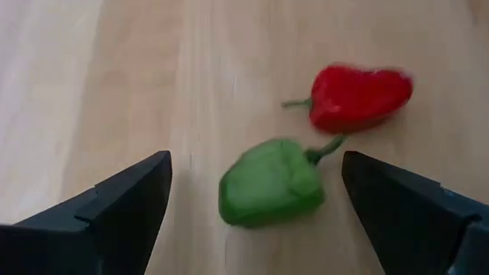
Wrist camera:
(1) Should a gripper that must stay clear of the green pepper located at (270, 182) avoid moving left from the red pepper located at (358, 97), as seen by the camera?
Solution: yes
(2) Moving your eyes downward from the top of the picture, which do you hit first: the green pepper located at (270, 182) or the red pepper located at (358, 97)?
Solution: the red pepper
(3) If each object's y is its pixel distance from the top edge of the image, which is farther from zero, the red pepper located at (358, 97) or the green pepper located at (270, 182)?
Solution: the green pepper
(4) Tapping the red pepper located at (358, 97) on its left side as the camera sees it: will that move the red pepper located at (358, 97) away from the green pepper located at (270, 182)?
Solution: yes
